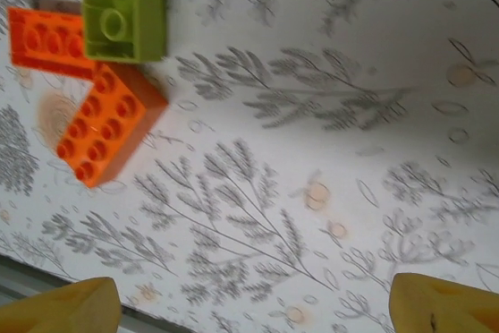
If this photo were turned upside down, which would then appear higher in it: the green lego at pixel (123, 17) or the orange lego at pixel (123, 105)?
the orange lego
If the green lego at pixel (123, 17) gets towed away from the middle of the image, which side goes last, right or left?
right
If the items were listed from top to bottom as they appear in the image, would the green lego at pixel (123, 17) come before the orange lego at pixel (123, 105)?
yes
